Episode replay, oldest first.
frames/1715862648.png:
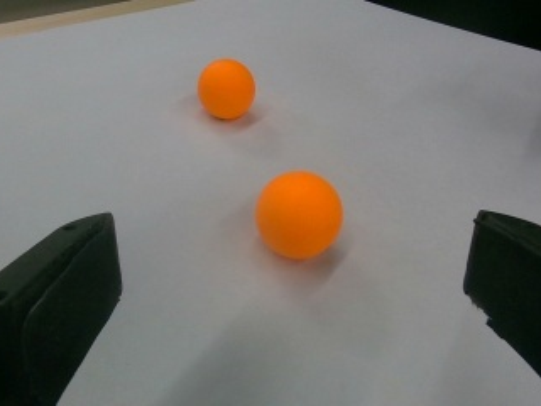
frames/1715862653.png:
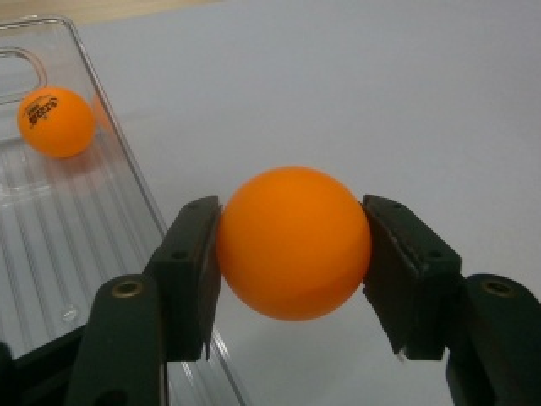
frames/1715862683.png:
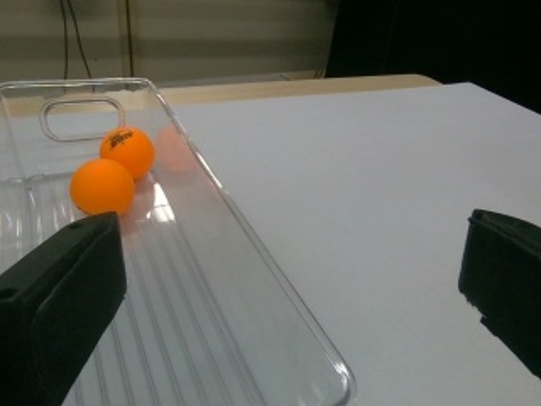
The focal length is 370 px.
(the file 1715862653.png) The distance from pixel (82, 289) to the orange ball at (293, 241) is 6.2 inches.
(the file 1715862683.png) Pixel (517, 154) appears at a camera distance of 17.8 inches.
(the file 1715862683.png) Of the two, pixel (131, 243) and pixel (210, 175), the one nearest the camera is pixel (210, 175).
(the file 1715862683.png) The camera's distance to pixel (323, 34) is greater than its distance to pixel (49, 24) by 21.7 inches.
